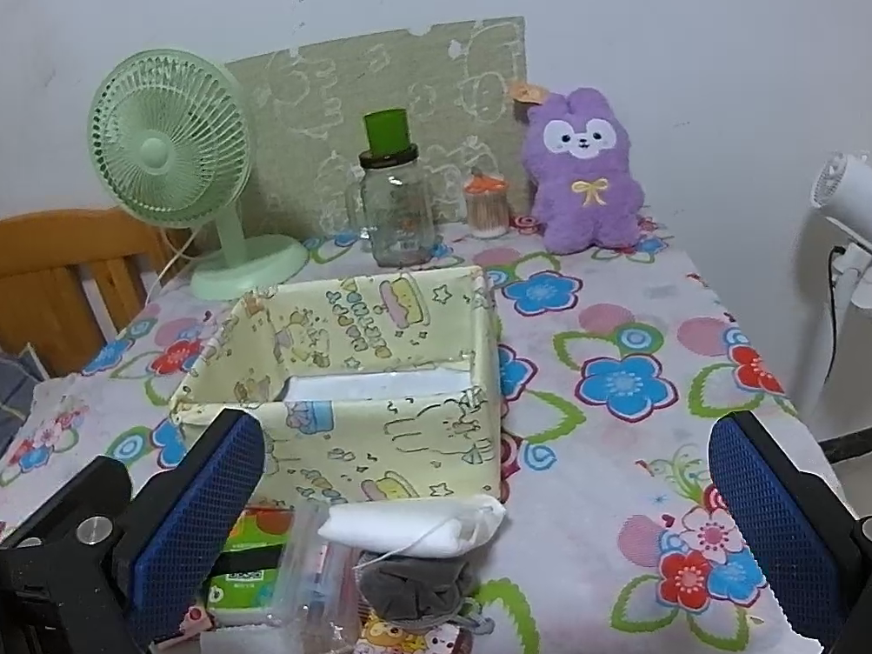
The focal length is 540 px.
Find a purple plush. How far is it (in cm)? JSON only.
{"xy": [589, 197], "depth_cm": 62.6}
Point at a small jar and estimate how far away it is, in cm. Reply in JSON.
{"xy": [488, 194], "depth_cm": 67.3}
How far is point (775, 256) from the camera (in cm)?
82.0
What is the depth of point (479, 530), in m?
0.248
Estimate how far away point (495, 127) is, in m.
0.736
